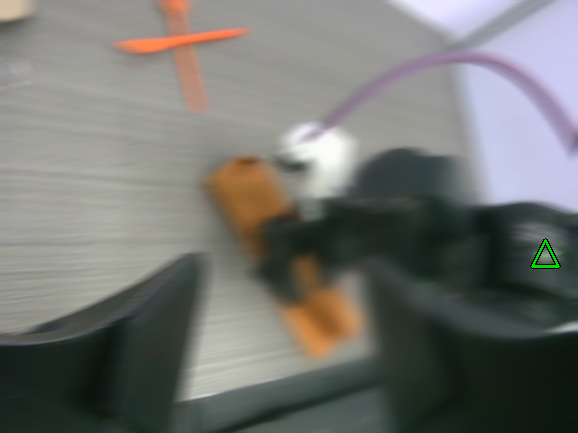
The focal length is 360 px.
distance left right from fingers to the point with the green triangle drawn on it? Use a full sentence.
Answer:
The side-to-side move that centers the gripper on the point with the green triangle drawn on it is 0.17 m right.
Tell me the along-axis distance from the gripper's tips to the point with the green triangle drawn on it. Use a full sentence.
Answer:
The gripper's remaining advance to be level with the point with the green triangle drawn on it is 0.04 m.
